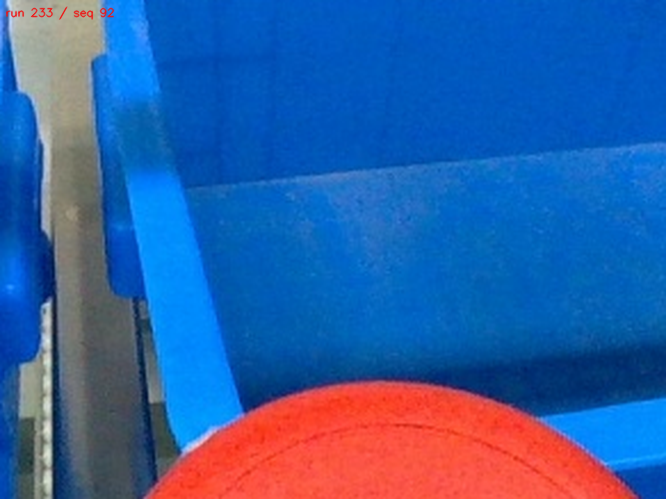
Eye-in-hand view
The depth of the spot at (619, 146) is 55.0 centimeters.
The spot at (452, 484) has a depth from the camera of 7.1 centimeters.
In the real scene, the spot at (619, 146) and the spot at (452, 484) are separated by 51.0 centimeters, point to point.
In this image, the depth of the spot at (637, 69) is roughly 51.1 centimeters.
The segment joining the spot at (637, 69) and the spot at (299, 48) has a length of 19.0 centimeters.
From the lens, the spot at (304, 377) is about 40.9 centimeters away.
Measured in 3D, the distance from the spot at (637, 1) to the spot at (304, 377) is 25.8 centimeters.
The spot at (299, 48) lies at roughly 44.9 centimeters from the camera.
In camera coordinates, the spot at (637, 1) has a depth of 48.2 centimeters.
